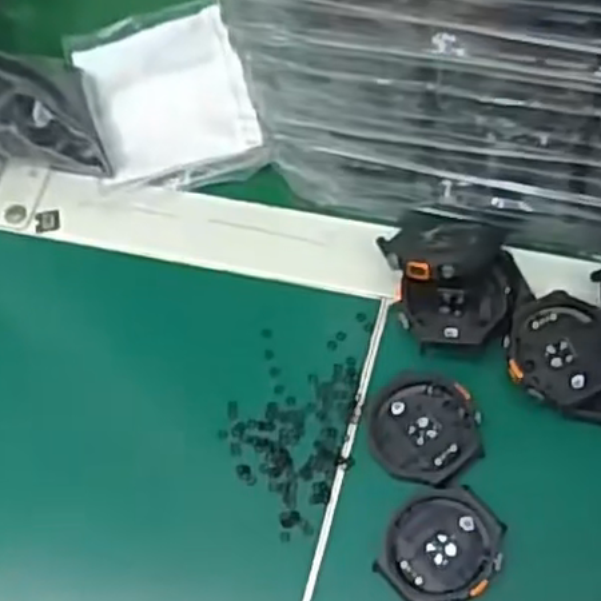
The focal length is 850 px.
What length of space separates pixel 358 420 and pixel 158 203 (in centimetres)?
15.6

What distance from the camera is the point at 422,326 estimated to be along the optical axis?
1.264 feet

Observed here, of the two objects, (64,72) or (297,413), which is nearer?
(297,413)

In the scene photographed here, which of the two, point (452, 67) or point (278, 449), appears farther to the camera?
point (278, 449)

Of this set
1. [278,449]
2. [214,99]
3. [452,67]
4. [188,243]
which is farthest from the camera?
[214,99]

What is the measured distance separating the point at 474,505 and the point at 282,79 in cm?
19.7

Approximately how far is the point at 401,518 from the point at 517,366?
84 millimetres

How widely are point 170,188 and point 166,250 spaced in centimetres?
3.1

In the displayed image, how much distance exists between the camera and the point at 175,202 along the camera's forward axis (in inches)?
18.01

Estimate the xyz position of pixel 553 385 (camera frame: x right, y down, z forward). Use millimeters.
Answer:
(113, 37, 366)

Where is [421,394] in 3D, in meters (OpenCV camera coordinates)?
(0.055, 0.043, 0.382)

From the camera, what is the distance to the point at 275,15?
357 millimetres

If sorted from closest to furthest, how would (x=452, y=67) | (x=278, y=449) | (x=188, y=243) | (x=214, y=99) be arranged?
(x=452, y=67), (x=278, y=449), (x=188, y=243), (x=214, y=99)

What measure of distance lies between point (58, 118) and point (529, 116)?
0.749ft

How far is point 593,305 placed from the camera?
1.226ft

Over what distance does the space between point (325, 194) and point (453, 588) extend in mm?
204

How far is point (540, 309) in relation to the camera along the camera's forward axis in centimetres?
37.7

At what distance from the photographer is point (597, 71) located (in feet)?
1.070

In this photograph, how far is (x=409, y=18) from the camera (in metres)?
0.341

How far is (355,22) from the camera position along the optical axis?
350 millimetres

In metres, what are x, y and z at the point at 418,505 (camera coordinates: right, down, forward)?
(0.051, 0.089, 0.360)

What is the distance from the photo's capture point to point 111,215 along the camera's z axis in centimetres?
46.1
